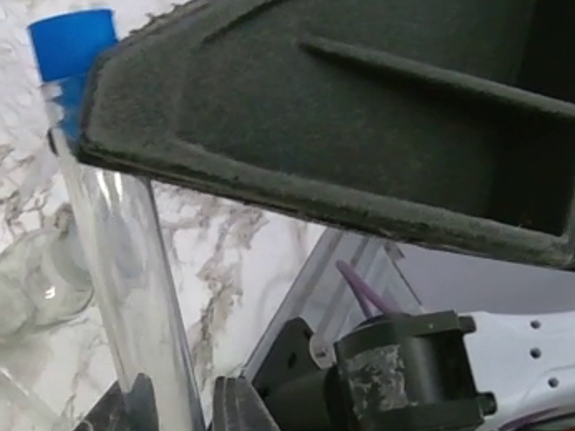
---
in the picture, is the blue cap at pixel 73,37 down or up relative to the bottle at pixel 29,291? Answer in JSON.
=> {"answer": "up"}
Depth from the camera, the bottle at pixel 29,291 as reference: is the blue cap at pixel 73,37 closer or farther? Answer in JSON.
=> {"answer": "closer"}
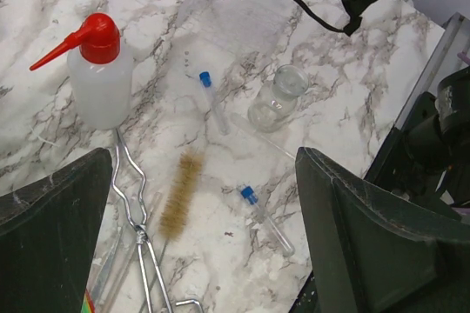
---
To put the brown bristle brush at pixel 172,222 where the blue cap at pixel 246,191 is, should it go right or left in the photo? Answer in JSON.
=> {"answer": "right"}
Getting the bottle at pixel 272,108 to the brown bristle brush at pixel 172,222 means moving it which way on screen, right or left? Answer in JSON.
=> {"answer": "left"}
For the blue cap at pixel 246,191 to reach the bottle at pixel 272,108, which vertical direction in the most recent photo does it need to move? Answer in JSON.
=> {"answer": "up"}
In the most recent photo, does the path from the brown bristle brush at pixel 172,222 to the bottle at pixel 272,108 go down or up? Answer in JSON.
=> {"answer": "up"}
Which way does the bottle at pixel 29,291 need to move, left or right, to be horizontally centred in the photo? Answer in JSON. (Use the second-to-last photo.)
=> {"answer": "right"}
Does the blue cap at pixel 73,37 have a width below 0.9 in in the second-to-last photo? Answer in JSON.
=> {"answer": true}
